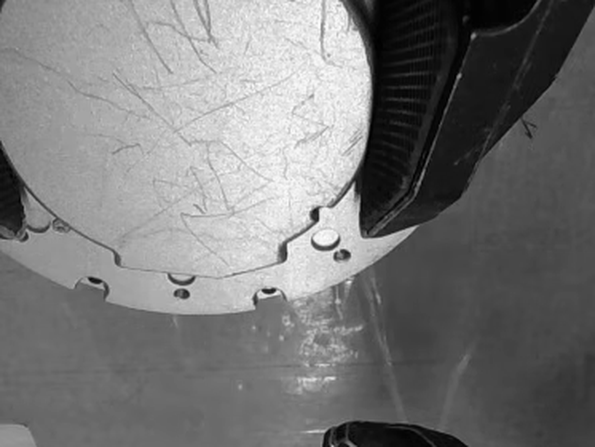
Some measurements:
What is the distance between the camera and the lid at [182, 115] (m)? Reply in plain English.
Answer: From the lens, the lid at [182, 115] is about 0.082 meters away.
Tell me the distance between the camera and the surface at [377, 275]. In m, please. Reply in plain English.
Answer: In camera coordinates, the surface at [377, 275] has a depth of 0.173 meters.
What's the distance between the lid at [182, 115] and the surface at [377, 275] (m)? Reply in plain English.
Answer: In the real scene, the lid at [182, 115] and the surface at [377, 275] are separated by 0.103 meters, point to point.
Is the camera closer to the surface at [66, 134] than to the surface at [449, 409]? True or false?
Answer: true
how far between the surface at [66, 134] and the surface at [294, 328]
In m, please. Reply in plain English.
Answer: The distance of the surface at [66, 134] from the surface at [294, 328] is about 0.112 meters.
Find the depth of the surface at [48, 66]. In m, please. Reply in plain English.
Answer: Seen from the camera, the surface at [48, 66] lies at a depth of 0.076 meters.
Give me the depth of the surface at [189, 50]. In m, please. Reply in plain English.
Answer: Looking through the camera, the surface at [189, 50] is about 0.076 meters away.
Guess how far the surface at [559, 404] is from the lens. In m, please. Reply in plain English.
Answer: Along the camera's viewing axis, the surface at [559, 404] is 0.207 meters out.
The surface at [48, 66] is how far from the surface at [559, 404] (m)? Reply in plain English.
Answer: Between the surface at [559, 404] and the surface at [48, 66], the distance is 0.192 meters.
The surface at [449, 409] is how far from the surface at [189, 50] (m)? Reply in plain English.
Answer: As the crow flies, the surface at [189, 50] to the surface at [449, 409] is 0.165 meters.
